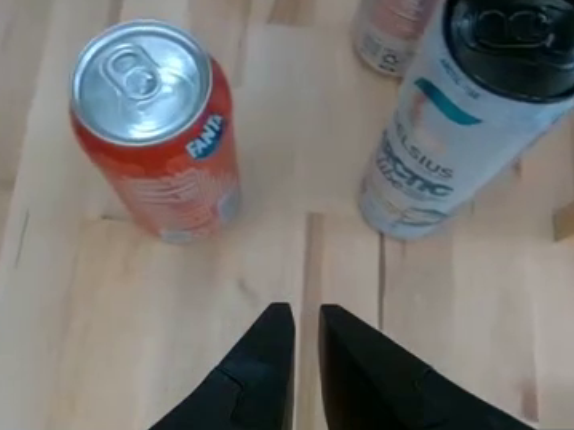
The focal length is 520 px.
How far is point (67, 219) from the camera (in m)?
0.307
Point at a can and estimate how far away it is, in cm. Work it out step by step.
Position in the image: (151, 91)
Edges: (79, 139), (232, 124)
Size in the image = sqrt((232 - 79)^2 + (139 - 124)^2) = 154 px
True size: about 5.9 cm
Distance from the camera = focal length * true size / size in the image = 520 * 5.9 / 154 = 19.9 cm
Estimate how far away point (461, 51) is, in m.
0.161
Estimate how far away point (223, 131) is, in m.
0.209
